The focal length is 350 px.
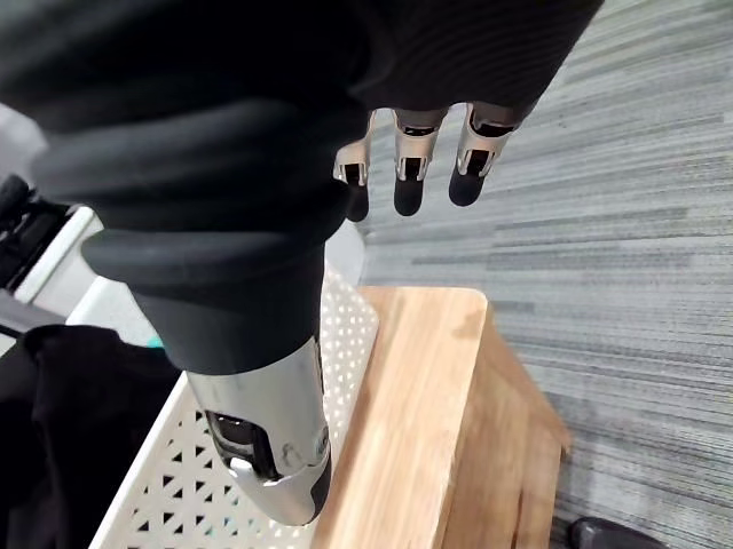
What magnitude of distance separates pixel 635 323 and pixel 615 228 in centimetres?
20.4

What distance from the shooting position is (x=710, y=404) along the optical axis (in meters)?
0.495

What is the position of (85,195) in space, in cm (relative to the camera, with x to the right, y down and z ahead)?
(-3.9, -1.3, 4.9)

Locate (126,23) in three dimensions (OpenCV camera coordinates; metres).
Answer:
(-0.024, -0.028, 0.036)

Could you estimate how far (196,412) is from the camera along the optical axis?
0.559ft

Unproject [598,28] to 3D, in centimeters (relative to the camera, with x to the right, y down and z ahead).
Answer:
(67.8, -73.3, 96.2)

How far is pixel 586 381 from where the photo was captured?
1.943 ft

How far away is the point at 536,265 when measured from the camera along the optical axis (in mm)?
736

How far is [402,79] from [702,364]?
2.316 feet

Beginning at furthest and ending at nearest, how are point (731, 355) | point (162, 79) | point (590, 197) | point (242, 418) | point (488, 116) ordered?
point (590, 197) → point (731, 355) → point (488, 116) → point (242, 418) → point (162, 79)

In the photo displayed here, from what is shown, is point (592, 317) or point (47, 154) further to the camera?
point (592, 317)

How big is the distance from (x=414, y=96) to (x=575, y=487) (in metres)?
0.666

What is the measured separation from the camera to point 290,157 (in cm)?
4.7

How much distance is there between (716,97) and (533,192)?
39.3cm

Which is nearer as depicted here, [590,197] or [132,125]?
[132,125]

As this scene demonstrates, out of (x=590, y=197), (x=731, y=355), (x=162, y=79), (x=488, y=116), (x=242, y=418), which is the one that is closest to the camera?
(x=162, y=79)

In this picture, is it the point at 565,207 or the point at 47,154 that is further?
the point at 565,207

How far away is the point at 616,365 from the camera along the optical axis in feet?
1.906

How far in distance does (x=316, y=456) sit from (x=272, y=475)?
0.011m

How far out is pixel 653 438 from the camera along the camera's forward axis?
1.684 feet

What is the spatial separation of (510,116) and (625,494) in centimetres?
63.4

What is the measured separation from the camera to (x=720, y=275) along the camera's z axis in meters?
0.552

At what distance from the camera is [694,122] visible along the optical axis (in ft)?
2.293
